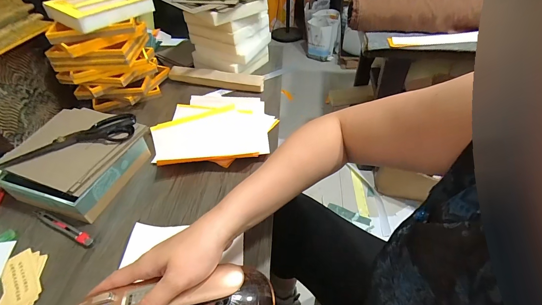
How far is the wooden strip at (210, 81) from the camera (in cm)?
77.7
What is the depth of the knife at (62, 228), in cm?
46.9
